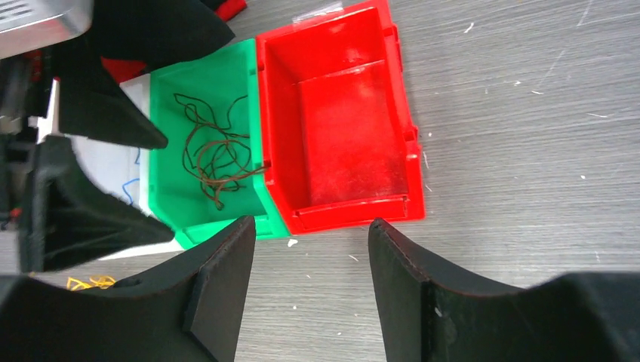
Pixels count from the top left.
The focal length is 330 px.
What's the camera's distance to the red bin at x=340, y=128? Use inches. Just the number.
13.2
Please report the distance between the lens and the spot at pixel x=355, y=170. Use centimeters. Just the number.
32.2
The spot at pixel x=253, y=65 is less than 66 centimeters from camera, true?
Yes.
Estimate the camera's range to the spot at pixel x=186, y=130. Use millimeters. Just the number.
358
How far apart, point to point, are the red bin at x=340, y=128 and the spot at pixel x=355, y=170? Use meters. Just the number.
0.048
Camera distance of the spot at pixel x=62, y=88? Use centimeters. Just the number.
21.4
